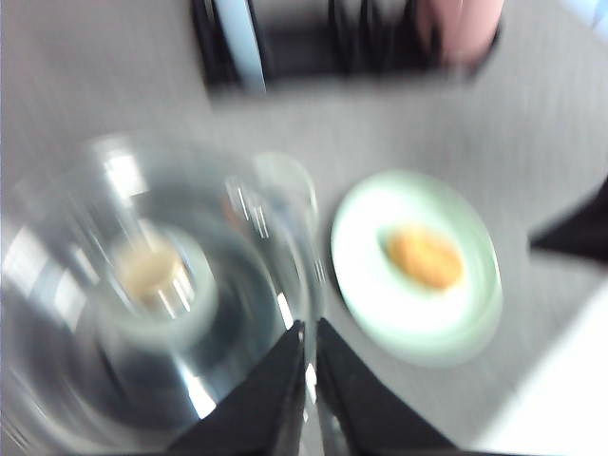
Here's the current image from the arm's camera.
**distance camera the point at 371,275
Round it.**
20 in

**Is it the case that the surface at 565,288 lies farther from the camera than the point at 425,257?**
yes

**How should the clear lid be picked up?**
By its central knob, gently.

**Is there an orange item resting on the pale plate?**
Yes, there is.

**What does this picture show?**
A blurry view of a grey tabletop with a large clear lid on the left, a pale plate holding an orange item on the right, and dark gripper tips at the edges.

